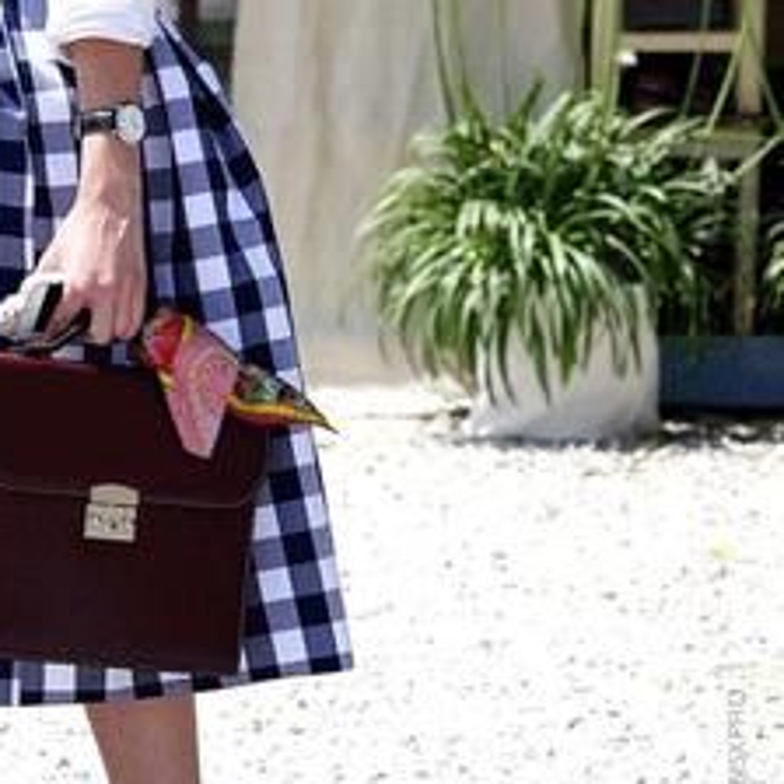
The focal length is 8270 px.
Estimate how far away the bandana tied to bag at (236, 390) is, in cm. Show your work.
Edges: (156, 312), (334, 432)
True size ≈ 21.0 cm
Size in pixels = sqrt((334 - 156)^2 + (432 - 312)^2) = 215 px
Distance = focal length * true size / size in pixels = 8270 * 21.0 / 215 = 807.8 cm
